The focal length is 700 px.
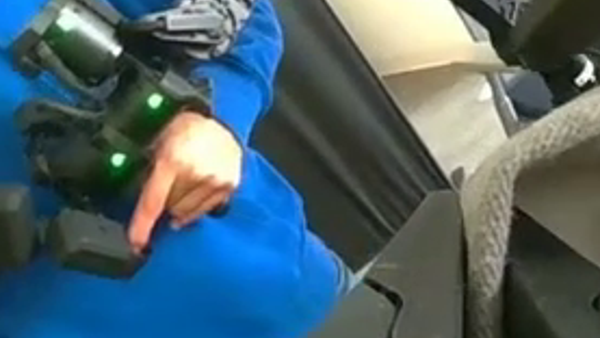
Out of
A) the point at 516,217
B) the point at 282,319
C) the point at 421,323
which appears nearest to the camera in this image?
the point at 421,323

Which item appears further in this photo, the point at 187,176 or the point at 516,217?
the point at 187,176

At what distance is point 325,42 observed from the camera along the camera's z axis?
7.798ft

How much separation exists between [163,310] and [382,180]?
1965 millimetres

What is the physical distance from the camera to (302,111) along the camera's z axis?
2.445m

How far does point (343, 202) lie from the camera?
103.73 inches

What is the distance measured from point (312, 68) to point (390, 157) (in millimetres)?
494

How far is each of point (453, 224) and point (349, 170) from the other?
2.515 m

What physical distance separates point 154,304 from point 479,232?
699 millimetres

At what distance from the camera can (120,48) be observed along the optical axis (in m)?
0.646

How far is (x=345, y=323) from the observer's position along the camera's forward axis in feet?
0.217

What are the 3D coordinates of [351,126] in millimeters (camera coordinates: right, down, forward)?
(196, -155, 2537)

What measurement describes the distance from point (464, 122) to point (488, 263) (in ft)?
10.848

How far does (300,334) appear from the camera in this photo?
83.1 cm

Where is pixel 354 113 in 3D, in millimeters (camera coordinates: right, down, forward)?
(202, -201, 2523)

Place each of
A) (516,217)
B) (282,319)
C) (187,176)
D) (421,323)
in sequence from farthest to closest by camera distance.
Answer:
(282,319) → (187,176) → (516,217) → (421,323)

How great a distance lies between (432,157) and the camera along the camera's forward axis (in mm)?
2719

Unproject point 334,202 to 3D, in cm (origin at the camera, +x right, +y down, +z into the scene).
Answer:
(13.8, 12.1, 262.4)

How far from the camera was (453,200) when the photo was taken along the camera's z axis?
0.099 m

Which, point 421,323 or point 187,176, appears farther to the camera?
point 187,176

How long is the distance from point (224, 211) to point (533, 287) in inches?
29.00

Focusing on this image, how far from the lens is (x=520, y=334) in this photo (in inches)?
2.86
